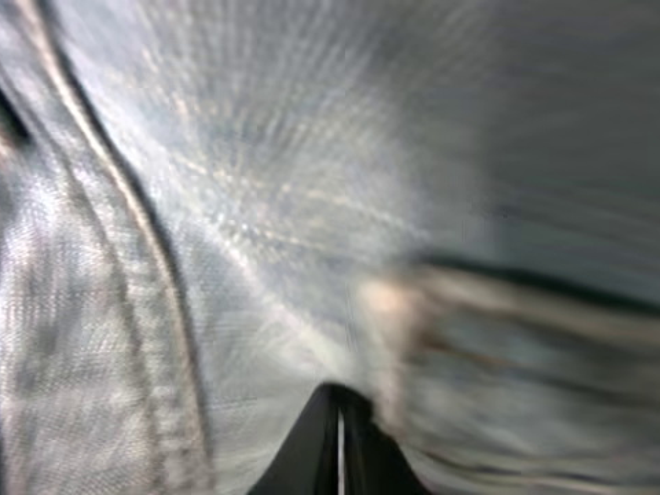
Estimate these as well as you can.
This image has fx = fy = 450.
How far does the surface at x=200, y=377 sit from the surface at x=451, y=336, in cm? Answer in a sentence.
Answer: Measured point to point, the surface at x=451, y=336 and the surface at x=200, y=377 are 6.5 cm apart.
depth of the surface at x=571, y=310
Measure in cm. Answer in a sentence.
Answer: The depth of the surface at x=571, y=310 is 8.6 cm.
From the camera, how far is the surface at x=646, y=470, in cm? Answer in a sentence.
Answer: From where the picture was taken, the surface at x=646, y=470 is about 9.0 cm away.
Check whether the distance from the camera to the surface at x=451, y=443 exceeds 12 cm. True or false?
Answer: false
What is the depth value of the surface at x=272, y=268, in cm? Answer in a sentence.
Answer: The depth of the surface at x=272, y=268 is 10.0 cm.
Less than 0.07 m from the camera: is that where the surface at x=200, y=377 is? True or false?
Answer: false
